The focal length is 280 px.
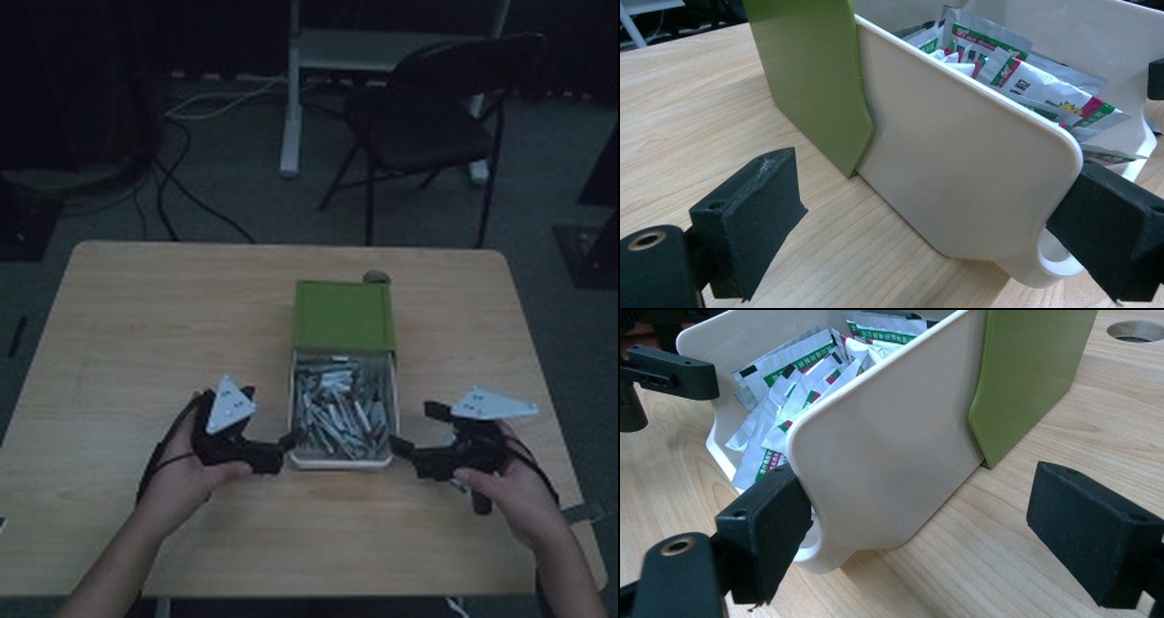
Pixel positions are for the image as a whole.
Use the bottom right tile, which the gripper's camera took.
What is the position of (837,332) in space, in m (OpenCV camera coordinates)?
(-0.039, -0.094, 0.198)

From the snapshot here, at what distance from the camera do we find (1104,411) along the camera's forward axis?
215 mm

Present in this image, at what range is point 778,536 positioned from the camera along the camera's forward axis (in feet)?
0.229

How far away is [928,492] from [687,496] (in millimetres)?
204

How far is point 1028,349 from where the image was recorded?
0.144m

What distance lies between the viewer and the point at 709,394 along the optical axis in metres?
0.162

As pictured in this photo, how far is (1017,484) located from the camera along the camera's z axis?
0.183 meters

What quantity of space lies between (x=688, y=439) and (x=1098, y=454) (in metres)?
0.364

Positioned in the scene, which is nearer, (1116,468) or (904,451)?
(904,451)

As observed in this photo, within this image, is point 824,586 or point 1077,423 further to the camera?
point 1077,423

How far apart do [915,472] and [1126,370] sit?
244 mm

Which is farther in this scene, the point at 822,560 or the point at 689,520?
the point at 689,520

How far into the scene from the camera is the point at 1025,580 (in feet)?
0.473

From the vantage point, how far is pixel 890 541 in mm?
150

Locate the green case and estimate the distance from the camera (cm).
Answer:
(1030, 373), 16.1 cm

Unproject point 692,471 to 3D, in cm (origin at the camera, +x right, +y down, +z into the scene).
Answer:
(-18.0, 0.7, 25.0)

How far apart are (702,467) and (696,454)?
2.5 cm

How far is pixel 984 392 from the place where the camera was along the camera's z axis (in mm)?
131
